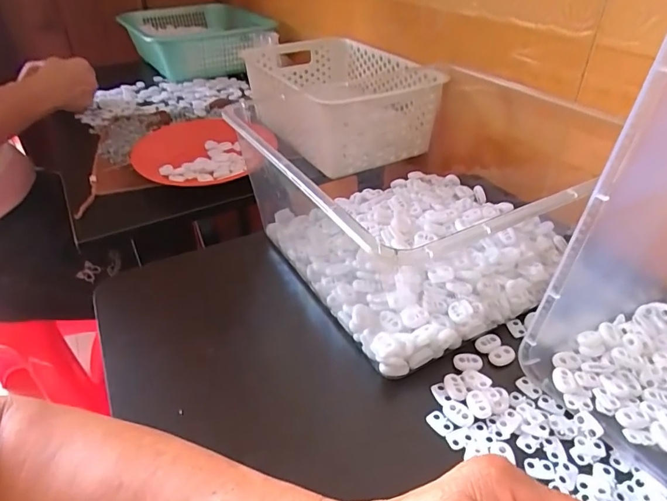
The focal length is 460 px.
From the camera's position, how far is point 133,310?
17.46 inches

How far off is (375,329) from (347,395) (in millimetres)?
65

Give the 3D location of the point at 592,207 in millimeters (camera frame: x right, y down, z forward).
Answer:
(167, -28, 295)

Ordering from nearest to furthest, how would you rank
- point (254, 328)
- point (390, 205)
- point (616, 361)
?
point (616, 361) → point (254, 328) → point (390, 205)

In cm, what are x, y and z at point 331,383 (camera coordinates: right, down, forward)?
(-0.2, 11.3, 38.8)

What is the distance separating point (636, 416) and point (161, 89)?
926 mm

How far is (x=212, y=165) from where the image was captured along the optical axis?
24.16 inches

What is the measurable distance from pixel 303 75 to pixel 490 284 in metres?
0.576

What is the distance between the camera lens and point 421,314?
0.371 metres

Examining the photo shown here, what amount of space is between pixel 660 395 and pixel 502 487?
218mm

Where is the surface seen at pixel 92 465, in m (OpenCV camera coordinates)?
(-0.127, 0.113, 0.240)

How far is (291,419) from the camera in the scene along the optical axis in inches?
14.96

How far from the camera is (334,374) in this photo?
1.283ft

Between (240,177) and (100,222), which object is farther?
(240,177)

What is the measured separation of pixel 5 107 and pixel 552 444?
2.322 ft

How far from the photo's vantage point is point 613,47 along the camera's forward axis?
17.83 inches

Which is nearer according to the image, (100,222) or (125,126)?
(100,222)

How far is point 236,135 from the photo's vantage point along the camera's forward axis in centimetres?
65.7

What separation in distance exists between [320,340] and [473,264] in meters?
0.152

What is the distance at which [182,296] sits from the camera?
0.459 m

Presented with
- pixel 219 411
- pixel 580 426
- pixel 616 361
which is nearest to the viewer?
pixel 580 426

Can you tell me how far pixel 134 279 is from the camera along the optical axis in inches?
18.43

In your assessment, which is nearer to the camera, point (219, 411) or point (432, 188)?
point (219, 411)
